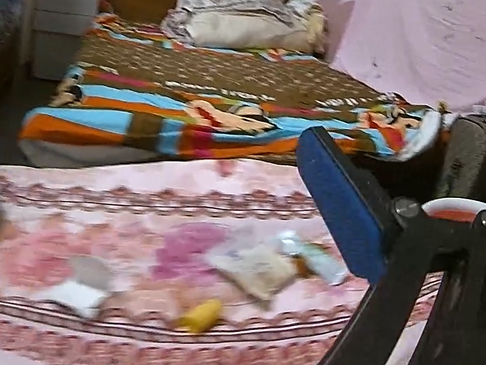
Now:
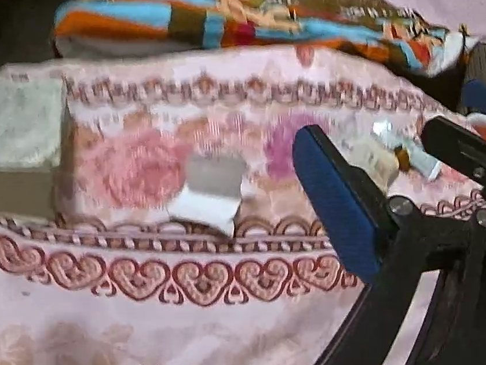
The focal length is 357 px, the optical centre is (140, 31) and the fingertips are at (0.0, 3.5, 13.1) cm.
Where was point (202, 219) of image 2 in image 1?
[71, 303]
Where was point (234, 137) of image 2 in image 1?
[130, 241]
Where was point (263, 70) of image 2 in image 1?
[178, 182]
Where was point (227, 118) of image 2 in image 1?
[128, 224]
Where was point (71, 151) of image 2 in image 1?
out of view
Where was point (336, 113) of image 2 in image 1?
[237, 223]
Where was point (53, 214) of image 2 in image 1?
out of view
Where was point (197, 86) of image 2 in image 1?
[114, 194]
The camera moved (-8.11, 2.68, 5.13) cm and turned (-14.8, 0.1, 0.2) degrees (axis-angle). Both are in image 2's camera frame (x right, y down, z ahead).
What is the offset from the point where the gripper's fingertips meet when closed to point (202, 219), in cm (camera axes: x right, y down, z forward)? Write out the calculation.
Match in image 1: (71, 303)
Lens distortion: too large to triangulate
Depth ≈ 17.3 cm
Right of the camera ≈ 3.4 cm
Down from the camera ≈ 10.2 cm
Offset = (right, down, depth) - fingertips = (3.4, 10.2, 17.3) - (0.0, 3.5, 13.1) = (3.4, 6.7, 4.2) cm
Is that point where the fingertips would close? no
